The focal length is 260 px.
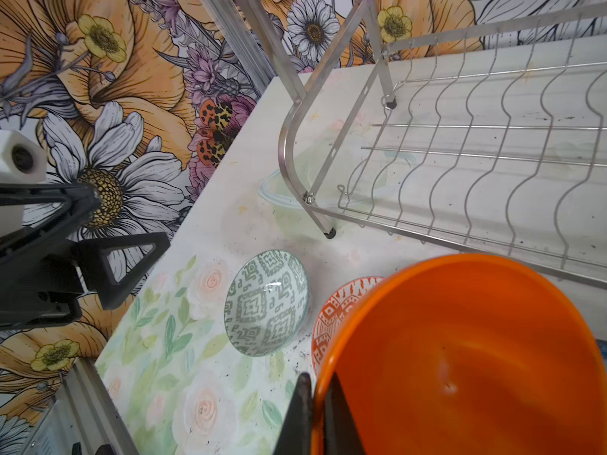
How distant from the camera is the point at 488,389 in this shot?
0.106 m

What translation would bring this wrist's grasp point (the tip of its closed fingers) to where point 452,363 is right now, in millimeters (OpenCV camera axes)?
(64, 3, 19)

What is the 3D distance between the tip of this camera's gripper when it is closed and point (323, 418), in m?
0.020

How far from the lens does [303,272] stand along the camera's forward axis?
11.79 inches

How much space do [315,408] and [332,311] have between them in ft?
0.633

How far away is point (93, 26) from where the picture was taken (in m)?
0.457

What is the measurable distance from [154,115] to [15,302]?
468 millimetres

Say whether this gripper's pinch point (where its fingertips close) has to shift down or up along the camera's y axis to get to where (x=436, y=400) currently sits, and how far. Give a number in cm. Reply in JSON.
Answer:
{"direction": "down", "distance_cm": 1.9}

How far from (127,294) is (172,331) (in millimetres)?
216

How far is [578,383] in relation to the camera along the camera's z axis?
0.287 ft

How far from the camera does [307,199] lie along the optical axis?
29.7 centimetres

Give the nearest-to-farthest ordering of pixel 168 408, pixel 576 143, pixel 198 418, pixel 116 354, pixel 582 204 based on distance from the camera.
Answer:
pixel 582 204
pixel 576 143
pixel 198 418
pixel 168 408
pixel 116 354

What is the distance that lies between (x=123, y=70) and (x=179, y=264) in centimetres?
34.5

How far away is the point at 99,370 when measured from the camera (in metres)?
0.480

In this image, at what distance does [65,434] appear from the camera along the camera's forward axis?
44.8 cm

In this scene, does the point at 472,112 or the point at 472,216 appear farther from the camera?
the point at 472,112

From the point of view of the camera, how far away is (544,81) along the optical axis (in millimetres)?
313

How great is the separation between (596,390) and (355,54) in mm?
591

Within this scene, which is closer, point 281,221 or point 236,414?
point 236,414

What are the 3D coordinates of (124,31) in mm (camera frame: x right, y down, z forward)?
(-313, -322, 486)

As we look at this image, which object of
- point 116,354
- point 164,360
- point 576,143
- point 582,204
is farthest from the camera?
point 116,354

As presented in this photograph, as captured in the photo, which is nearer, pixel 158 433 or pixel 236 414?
pixel 236 414

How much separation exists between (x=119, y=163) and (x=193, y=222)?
16.5cm

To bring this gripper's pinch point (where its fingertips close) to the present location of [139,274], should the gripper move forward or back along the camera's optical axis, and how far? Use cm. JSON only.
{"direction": "forward", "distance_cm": 15.6}

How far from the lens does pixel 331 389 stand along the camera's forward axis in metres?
0.075

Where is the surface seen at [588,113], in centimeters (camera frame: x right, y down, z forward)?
(31.4, -11.8, 27.0)

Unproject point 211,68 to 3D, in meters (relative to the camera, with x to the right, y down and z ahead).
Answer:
(-0.208, -0.335, 0.610)
